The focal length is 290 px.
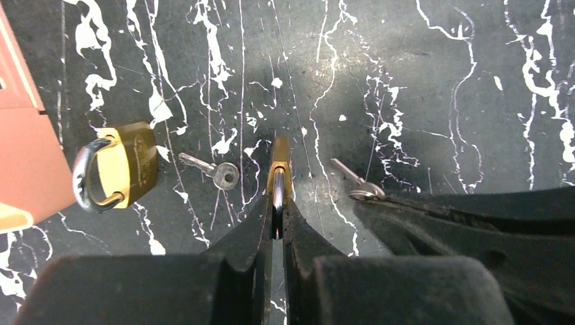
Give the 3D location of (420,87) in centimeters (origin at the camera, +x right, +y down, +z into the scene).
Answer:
(8.9, -5.0, 18.9)

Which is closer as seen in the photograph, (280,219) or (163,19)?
(280,219)

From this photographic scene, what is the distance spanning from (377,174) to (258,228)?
0.426ft

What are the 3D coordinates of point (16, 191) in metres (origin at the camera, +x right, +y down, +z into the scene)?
(-0.150, 0.015, 0.164)

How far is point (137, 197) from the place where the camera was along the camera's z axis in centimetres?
18.1

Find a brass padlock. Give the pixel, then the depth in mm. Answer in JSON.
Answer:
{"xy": [279, 154], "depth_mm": 148}

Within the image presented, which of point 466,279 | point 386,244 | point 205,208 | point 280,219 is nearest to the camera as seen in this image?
point 466,279

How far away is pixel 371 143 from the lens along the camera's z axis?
198 millimetres

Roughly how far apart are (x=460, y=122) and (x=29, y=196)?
0.273m

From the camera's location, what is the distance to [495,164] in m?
0.201

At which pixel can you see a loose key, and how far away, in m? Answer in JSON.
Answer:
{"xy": [218, 174], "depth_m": 0.204}

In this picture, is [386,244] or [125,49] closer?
[386,244]

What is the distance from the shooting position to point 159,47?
0.185m

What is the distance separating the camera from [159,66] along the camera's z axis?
188 mm

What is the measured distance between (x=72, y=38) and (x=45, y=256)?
0.537 feet

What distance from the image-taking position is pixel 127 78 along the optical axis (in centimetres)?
19.0

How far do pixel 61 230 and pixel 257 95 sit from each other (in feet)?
0.587

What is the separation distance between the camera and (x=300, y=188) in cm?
20.7

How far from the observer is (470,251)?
0.095 meters
